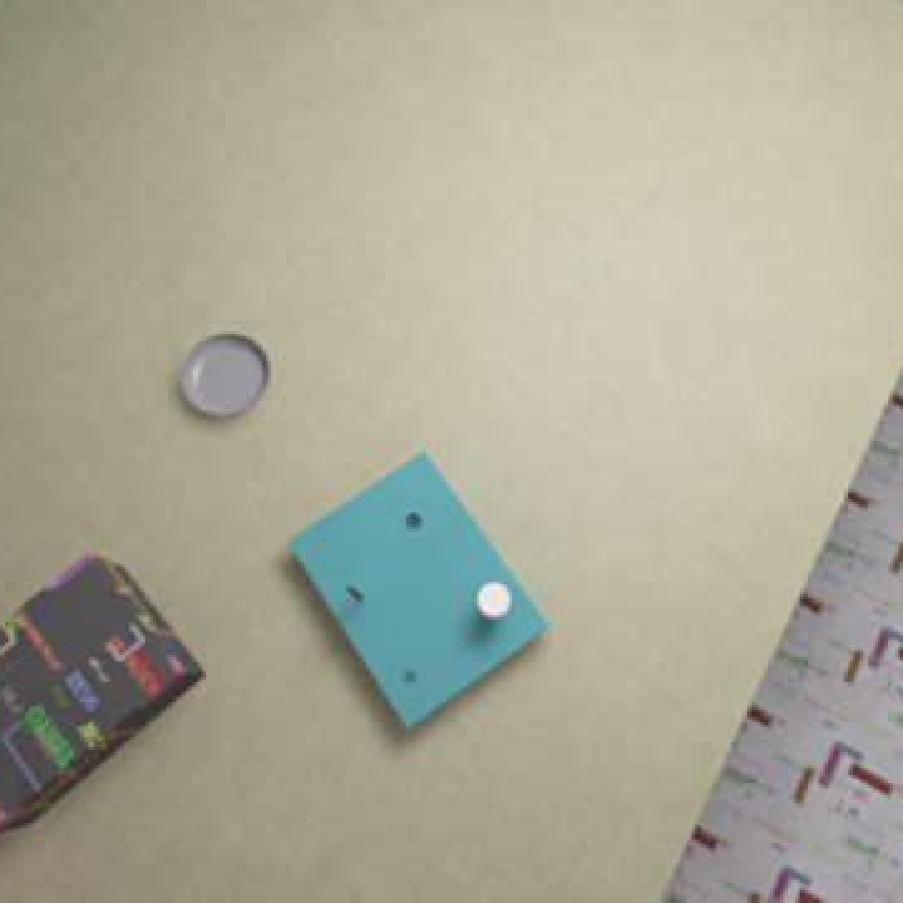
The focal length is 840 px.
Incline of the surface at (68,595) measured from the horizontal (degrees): 0 degrees
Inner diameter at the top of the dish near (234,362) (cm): 7.2 centimeters
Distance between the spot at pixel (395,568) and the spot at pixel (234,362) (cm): 23.0 centimeters
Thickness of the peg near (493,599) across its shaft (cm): 2.1 centimeters
